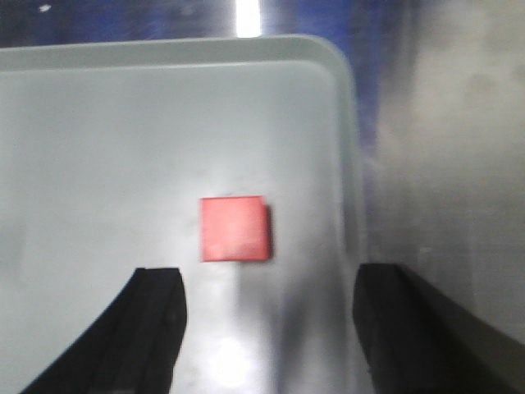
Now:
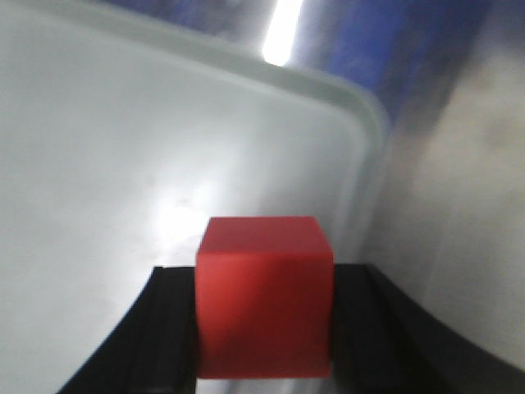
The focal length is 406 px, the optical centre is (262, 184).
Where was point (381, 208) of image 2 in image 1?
[382, 104]
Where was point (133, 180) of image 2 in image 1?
[167, 149]
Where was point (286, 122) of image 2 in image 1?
[279, 62]
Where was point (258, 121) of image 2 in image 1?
[255, 69]
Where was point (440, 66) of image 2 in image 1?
out of view
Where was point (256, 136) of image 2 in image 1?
[257, 81]
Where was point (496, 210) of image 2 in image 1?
[483, 74]
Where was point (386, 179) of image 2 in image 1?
[378, 79]
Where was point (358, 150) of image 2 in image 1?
[346, 64]
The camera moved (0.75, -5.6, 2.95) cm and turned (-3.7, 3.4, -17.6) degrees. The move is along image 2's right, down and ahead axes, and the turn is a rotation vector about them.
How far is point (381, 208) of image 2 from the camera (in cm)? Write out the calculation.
In image 1: (382, 104)
Lens distortion: small
With the camera's turn undone = (382, 104) rotated by (3.7, -3.4, 17.6) degrees = (380, 115)
Shift in y = 115 - 208 = -93 px
Pixels from centre = 115 - 184 = -69 px
Depth = (focal length · move down - pixels from centre · move ahead) / shift = (406 · (-5.6) - (-69) · 2.95) / (-93) = (-2273.6 - (-203.55)) / (-93) = -2070.05 / (-93) = 22.3 cm
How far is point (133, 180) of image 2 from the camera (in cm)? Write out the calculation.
In image 1: (167, 149)
Lens distortion: small
With the camera's turn undone = (167, 149) rotated by (3.7, -3.4, 17.6) degrees = (160, 90)
Shift in y = 90 - 180 = -90 px
Pixels from centre = 90 - 184 = -94 px
Depth = (focal length · move down - pixels from centre · move ahead) / shift = (406 · (-5.6) - (-94) · 2.95) / (-90) = (-2273.6 - (-277.3)) / (-90) = -1996.3 / (-90) = 22.2 cm
